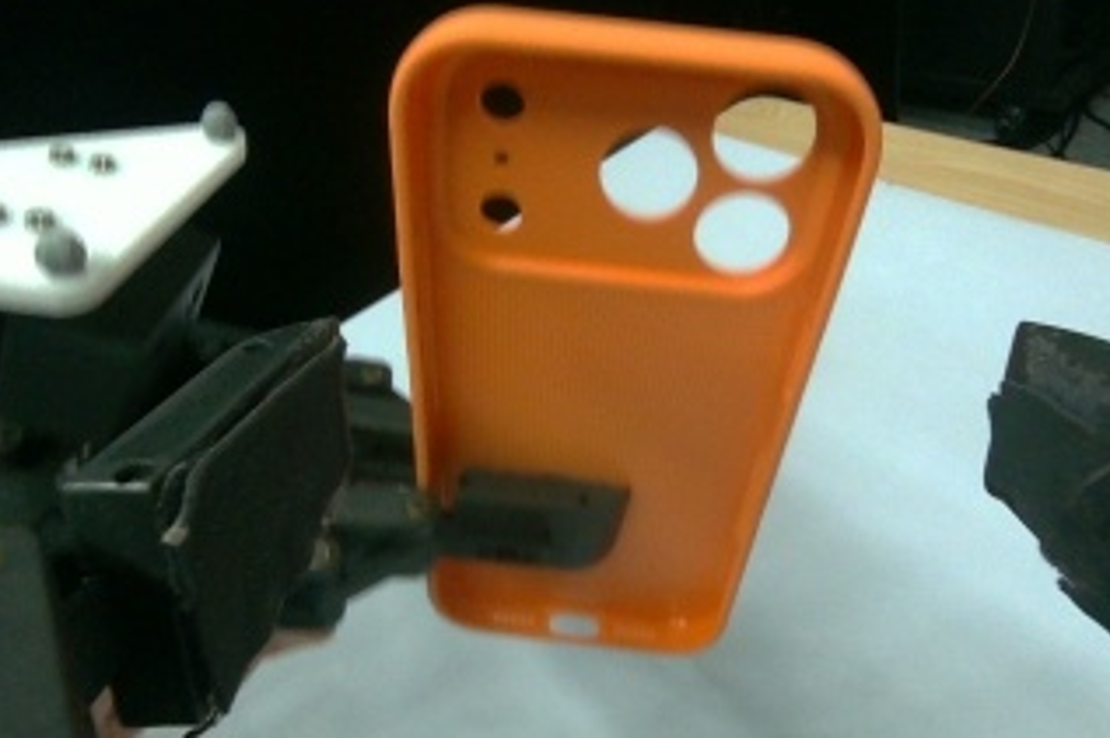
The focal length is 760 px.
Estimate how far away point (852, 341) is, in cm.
37.8
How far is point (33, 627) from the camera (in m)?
0.051
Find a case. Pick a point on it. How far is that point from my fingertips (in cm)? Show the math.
Where the fingertips would meet: pixel (650, 361), depth ≈ 11.2 cm
Case: pixel (621, 372), depth ≈ 15.1 cm
Forward = object depth - fingertip depth = 15.1 - 11.2 = 3.9 cm
Right of the fingertips ≈ -0.3 cm
Down from the fingertips ≈ 0.5 cm
Straight-line distance = √(forward² + right² + down²) = √(3.9² + (-0.3)² + 0.5²) = 3.9 cm
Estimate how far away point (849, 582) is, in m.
0.283
